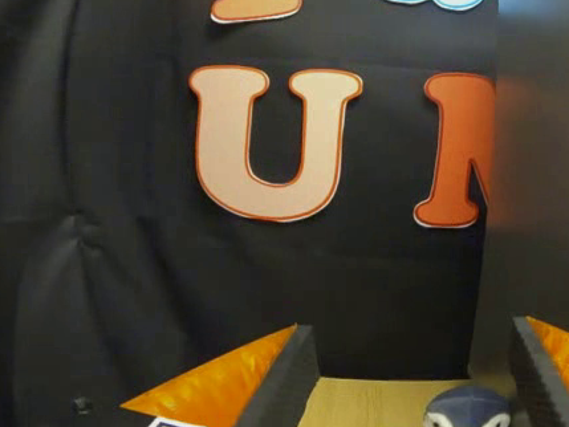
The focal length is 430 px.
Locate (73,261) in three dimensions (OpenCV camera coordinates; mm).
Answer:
(-450, 132, 818)

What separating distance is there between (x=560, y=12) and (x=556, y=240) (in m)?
0.267

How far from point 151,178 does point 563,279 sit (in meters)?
0.742

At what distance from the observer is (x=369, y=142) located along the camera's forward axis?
2.342 feet

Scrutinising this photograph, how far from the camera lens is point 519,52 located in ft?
1.468

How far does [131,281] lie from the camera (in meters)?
0.870

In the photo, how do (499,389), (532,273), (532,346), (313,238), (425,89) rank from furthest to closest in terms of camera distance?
(313,238) > (425,89) > (499,389) > (532,273) > (532,346)

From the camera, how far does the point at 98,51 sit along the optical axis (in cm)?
76.7

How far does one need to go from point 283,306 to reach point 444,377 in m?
0.375

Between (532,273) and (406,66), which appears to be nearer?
(532,273)

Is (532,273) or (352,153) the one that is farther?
(352,153)

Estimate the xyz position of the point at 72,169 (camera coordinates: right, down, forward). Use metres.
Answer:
(-0.450, -0.079, 0.808)

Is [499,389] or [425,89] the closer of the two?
[499,389]

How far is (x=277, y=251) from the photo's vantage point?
806mm

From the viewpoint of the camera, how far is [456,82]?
2.157 feet

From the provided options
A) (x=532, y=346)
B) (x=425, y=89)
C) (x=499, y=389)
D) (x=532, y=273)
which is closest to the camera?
(x=532, y=346)

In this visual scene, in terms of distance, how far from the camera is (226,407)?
10.5 cm

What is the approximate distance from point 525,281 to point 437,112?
1.276 feet

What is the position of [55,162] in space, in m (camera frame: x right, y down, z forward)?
(-0.480, -0.088, 0.782)

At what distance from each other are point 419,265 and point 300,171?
0.949ft

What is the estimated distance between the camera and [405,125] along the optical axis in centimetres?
69.3

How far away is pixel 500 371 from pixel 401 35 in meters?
0.656

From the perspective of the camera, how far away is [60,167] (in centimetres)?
79.4
